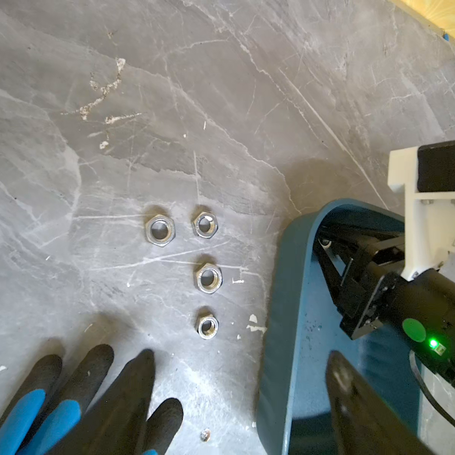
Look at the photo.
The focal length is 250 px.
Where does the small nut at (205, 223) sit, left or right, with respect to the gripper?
left

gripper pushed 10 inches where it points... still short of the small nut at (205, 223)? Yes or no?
no

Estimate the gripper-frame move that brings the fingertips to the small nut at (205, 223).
1.1 inches to the left, 0.9 inches down, 5.9 inches forward

